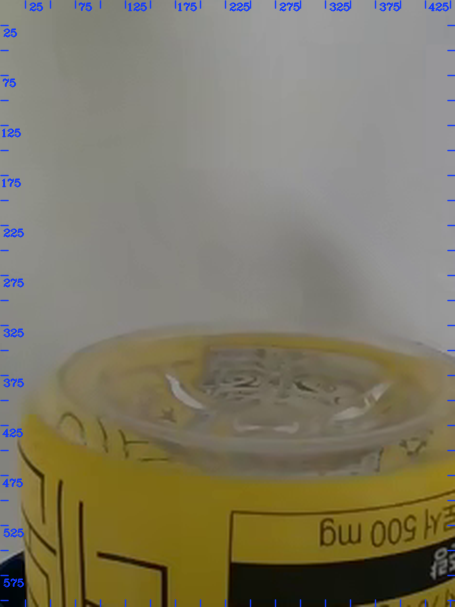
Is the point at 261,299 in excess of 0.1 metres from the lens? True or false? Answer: True
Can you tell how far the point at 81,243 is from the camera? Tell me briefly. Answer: Around 0.19 metres.
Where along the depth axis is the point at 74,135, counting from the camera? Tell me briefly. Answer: Looks like 0.19 metres.
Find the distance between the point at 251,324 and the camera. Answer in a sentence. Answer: I'd say 0.18 metres.
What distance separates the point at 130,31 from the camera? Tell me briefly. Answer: Approximately 0.19 metres.
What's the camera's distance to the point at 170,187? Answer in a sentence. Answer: It's 0.19 metres away.
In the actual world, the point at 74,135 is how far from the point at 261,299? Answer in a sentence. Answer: They're about 0.06 metres apart.
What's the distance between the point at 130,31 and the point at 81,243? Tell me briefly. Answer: approx 0.05 metres
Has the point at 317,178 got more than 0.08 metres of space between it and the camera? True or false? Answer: True
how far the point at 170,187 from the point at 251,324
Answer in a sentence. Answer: My estimate is 0.04 metres.
